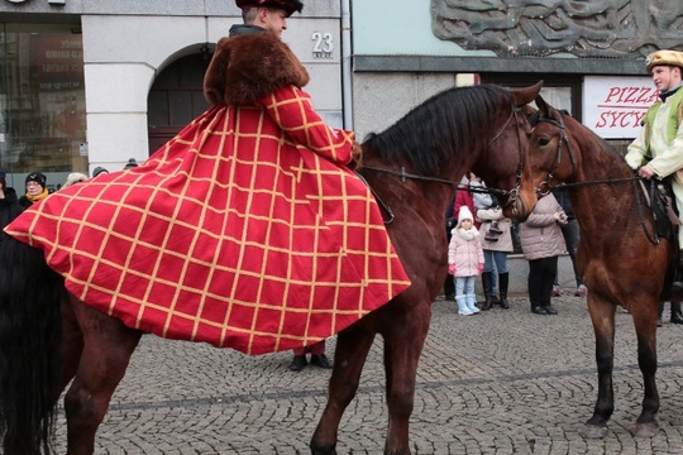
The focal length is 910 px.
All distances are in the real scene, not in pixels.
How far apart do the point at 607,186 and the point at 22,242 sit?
3.49 m

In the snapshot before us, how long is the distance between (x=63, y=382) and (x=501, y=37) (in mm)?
10740

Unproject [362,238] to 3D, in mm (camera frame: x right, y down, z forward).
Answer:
(95, 49, 4147)

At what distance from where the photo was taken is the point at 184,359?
27.7 ft

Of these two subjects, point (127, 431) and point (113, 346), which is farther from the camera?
point (127, 431)

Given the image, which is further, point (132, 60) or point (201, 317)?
point (132, 60)

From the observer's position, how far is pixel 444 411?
6.15m

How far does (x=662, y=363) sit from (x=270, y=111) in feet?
16.4

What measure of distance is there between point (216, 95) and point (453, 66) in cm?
964

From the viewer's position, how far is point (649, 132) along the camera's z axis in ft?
19.7

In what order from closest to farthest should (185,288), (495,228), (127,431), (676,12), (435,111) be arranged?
(185,288)
(435,111)
(127,431)
(495,228)
(676,12)

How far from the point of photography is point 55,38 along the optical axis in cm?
1313

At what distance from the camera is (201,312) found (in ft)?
12.9

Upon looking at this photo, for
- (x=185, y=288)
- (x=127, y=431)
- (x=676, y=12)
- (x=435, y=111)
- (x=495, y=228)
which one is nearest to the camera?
(x=185, y=288)

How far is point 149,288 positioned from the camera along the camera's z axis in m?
3.88

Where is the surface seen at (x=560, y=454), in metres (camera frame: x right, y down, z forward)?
(1.23, 1.28, 5.06)

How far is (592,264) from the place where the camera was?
18.8ft

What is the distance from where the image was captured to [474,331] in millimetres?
9829

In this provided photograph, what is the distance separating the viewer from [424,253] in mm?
4437

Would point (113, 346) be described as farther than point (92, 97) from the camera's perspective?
No

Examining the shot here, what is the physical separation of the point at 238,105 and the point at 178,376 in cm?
407

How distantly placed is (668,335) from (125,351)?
6.80 metres

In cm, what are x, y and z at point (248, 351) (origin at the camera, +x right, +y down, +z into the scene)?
(-41, 55, 399)
